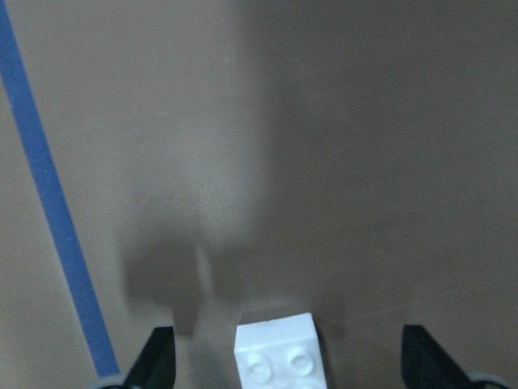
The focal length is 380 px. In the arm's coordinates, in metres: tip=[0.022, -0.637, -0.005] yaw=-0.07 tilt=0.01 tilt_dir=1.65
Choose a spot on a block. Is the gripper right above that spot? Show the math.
Block: pixel (278, 354)
Where the gripper would land: (290, 330)
Error right in the image: about -0.006 m
Error up in the image: about -0.005 m
Image right, in the arm's axes = (cos(yaw), sin(yaw)) = (cos(-0.07), sin(-0.07)) = (0.998, -0.070)
Image up, in the arm's axes = (-sin(yaw), cos(yaw)) = (0.070, 0.998)
Move = error right * image right + error up * image up = -0.006 * (0.998, -0.070) + (-0.005) * (0.070, 0.998) = (-0.006, -0.005) m
New position = tip + move = (0.022, -0.637) + (-0.006, -0.005) = (0.016, -0.642) m
Length of the move = sqrt((-0.006)^2 + (-0.005)^2) = 0.008 m
Lined up (within 0.02 m)? 0.008 < 0.02, so yes
